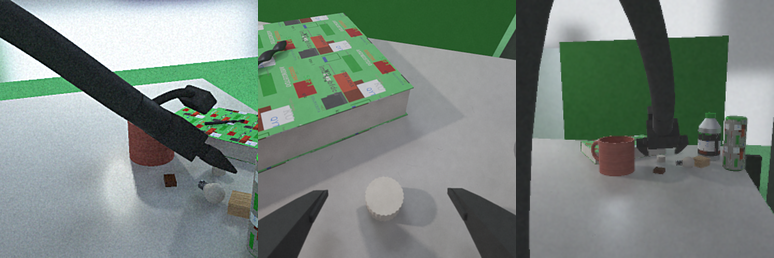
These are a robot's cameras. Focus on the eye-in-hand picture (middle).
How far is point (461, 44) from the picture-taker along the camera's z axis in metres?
0.53

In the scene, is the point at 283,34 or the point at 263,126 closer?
the point at 263,126

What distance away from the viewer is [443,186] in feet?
0.45

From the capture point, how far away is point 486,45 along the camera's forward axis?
52.1cm

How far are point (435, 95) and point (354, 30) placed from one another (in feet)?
0.38

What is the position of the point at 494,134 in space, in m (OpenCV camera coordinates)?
(0.098, 0.005, 0.171)

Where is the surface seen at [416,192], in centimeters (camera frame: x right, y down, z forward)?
(2.1, 4.6, 13.4)

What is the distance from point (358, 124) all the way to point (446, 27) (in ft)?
1.57

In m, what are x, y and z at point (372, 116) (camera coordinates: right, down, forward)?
(-0.012, -0.011, 0.156)

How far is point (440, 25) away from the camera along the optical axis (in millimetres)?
502

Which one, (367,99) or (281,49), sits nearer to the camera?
(367,99)

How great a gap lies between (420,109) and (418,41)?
437mm

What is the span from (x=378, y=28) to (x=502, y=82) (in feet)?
1.40

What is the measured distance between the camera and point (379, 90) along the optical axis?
0.483 ft

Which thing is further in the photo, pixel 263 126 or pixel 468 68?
pixel 468 68

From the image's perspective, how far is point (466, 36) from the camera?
1.683ft

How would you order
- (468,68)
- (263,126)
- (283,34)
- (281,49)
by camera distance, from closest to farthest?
(263,126)
(281,49)
(283,34)
(468,68)

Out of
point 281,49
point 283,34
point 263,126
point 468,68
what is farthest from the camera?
point 468,68

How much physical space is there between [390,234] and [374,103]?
0.09 meters

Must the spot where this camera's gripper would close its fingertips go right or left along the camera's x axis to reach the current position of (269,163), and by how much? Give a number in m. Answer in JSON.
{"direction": "left", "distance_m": 0.086}

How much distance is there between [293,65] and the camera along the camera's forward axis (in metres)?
0.16

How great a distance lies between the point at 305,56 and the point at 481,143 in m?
0.18

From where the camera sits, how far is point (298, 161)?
5.63 inches

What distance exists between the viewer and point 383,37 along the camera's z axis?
0.56m

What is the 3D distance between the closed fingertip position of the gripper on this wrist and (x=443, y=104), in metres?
0.12

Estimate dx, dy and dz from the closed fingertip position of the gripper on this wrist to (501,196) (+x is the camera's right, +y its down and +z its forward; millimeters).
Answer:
(83, 12, 23)
